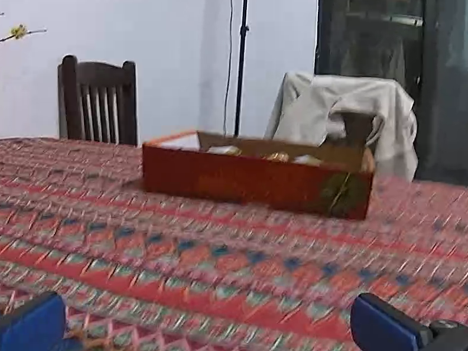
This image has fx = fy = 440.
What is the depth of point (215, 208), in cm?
57.4
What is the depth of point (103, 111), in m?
1.37
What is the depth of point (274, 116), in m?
1.59
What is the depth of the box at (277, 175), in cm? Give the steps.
True size ≈ 31.9 cm
Opposite edges: (142, 162), (371, 184)
Size in the image = √((371 - 142)² + (184 - 162)²) = 230 px
Depth = focal length · true size / size in the image = 440 · 31.9 / 230 = 61.0 cm
